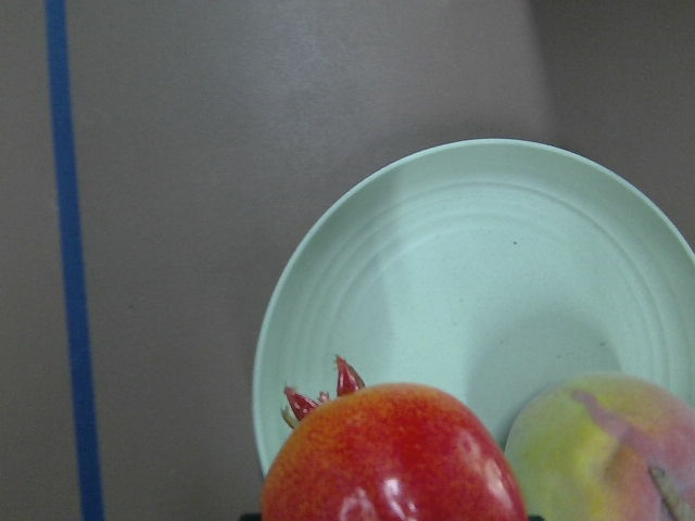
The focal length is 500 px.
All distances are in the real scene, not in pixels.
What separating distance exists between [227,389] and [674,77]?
30.1cm

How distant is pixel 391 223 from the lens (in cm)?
24.6

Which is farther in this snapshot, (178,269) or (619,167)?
(619,167)

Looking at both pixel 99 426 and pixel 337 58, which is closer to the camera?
pixel 99 426

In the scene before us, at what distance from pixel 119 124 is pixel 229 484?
0.609 feet

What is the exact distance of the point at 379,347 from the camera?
0.805 feet

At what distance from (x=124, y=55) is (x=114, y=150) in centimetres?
5.0

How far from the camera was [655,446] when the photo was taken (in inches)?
7.16

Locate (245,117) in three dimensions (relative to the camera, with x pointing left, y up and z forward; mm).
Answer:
(52, 73, 258)

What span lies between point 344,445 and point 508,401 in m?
0.144

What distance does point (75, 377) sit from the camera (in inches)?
9.35

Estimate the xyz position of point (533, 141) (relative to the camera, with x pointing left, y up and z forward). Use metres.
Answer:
(-0.101, 0.064, 0.272)

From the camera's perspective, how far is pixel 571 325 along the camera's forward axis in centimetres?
25.9

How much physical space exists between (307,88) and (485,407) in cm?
18.8

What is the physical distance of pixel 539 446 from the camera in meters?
0.206

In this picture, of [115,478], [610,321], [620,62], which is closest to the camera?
[115,478]

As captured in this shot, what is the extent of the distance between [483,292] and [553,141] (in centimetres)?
9.4

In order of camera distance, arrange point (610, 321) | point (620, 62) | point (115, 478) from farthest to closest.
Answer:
point (620, 62) → point (610, 321) → point (115, 478)

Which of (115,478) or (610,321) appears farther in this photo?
(610,321)

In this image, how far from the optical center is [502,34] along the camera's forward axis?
0.909ft

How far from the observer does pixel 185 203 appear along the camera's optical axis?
0.251 m

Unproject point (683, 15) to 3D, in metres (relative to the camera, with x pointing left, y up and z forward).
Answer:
(-0.196, 0.142, 0.290)

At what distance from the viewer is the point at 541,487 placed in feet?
0.643
